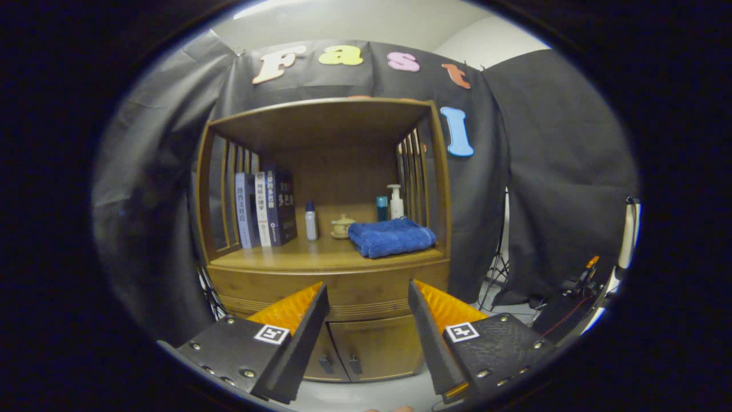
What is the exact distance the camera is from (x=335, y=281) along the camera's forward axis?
1.065 ft

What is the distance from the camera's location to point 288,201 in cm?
59.6

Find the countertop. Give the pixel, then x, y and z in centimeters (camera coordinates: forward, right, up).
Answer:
[274,258], at (38.7, -22.5, -12.1)

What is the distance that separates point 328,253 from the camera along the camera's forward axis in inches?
16.91

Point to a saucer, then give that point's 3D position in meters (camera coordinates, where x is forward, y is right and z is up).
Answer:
[338,236], at (0.571, -0.098, -0.083)

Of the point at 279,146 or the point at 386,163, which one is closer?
the point at 279,146

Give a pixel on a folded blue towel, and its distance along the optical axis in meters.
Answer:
(390, 236), 0.382 meters

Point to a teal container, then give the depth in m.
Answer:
[382,209], 0.612 m

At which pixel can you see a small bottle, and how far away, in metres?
(310, 221), 0.568 metres

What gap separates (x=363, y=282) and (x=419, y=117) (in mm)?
478

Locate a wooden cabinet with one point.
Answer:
(329,286)

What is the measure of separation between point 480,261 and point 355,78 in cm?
127.5

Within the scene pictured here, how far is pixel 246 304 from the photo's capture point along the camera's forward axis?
300mm

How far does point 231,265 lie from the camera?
12.46 inches

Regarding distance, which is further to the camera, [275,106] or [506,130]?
[506,130]

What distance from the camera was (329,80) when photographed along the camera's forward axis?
62.6 centimetres

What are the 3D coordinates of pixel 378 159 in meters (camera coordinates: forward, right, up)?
(0.684, 0.030, 0.234)

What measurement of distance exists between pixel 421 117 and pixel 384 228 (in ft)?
1.154

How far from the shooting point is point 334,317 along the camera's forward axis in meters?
0.329

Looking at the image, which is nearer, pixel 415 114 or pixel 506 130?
pixel 415 114

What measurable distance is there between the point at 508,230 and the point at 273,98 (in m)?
1.523

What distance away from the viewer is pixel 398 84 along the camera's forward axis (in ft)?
2.240

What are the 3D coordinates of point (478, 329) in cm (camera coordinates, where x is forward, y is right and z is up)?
(6.0, 5.1, -6.2)
